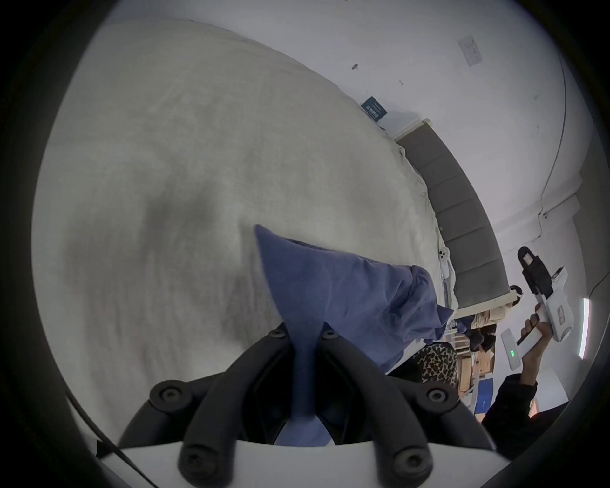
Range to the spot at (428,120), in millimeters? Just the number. 852
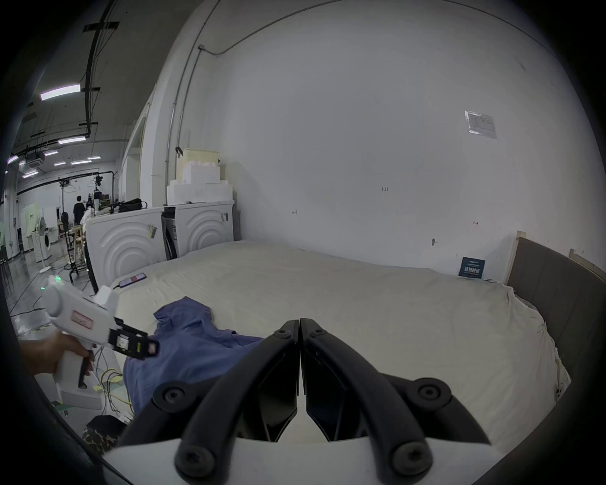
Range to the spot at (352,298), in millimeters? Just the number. 651
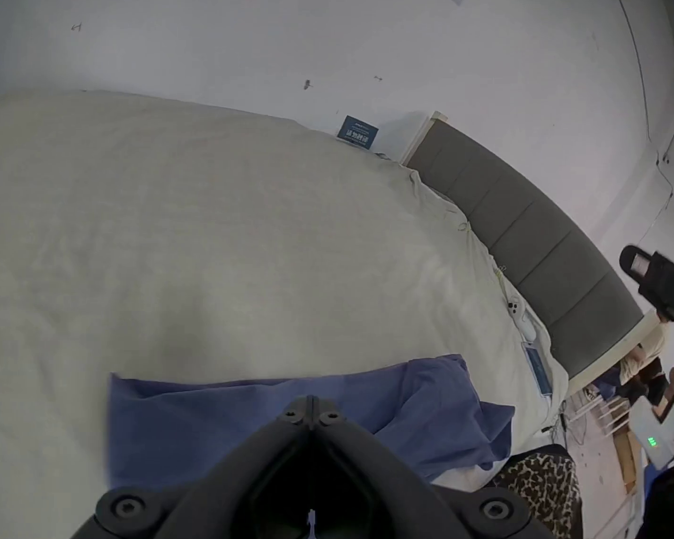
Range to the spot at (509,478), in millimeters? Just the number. 335
